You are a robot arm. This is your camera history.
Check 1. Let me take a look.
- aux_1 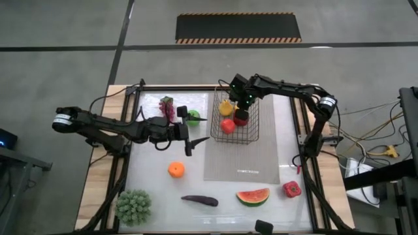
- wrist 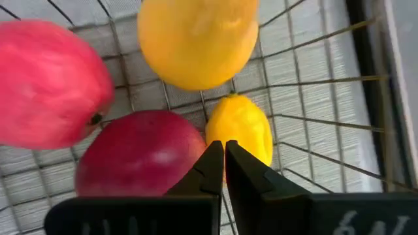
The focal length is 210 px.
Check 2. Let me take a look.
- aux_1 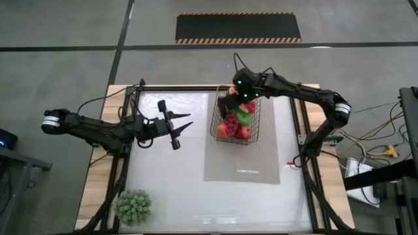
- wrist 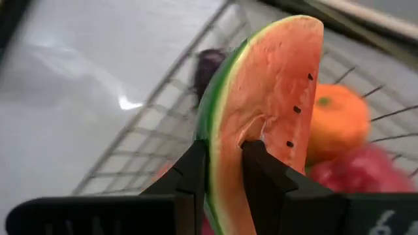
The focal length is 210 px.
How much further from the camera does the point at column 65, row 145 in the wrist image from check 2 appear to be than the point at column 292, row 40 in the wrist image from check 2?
27.9 cm

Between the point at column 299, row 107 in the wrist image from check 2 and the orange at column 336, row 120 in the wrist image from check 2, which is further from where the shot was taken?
the orange at column 336, row 120 in the wrist image from check 2

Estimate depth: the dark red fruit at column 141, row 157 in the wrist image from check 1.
12.8 cm

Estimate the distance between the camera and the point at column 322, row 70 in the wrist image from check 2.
26.3 cm

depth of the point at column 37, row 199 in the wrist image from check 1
17.9 cm

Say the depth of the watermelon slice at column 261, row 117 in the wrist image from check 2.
10.5 cm

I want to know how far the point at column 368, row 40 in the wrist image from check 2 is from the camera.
25.0 cm

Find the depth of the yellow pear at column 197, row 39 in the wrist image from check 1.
10.6 cm

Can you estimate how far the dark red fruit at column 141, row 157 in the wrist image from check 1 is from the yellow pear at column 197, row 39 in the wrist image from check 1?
7.5 cm

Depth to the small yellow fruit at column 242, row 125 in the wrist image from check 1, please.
15.7 cm

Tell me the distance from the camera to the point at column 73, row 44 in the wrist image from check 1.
12.0 cm

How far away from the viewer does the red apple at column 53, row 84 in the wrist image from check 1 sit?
11.4 cm

